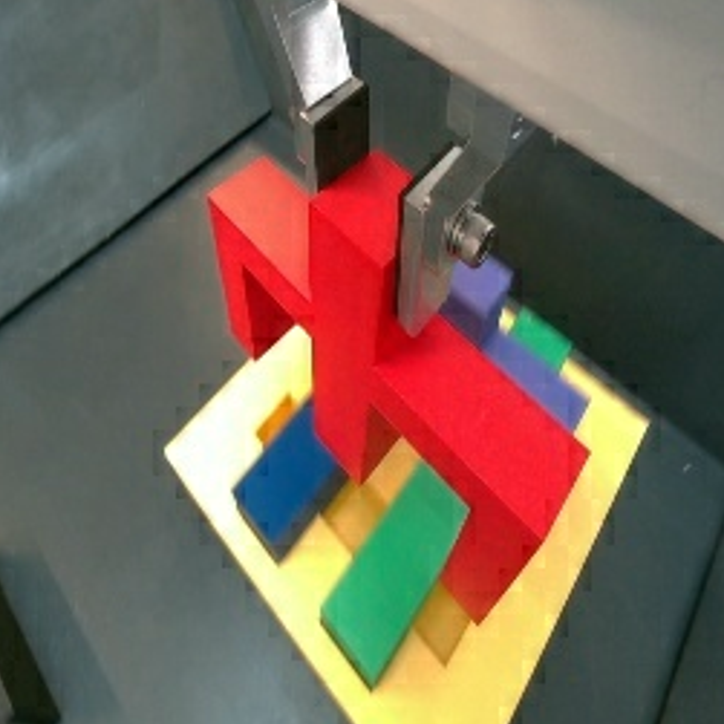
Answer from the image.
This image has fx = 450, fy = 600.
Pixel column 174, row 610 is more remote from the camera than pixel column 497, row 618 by 5.0 centimeters.
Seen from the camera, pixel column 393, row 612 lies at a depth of 22.6 centimeters.
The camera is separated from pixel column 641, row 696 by 28.4 centimeters.
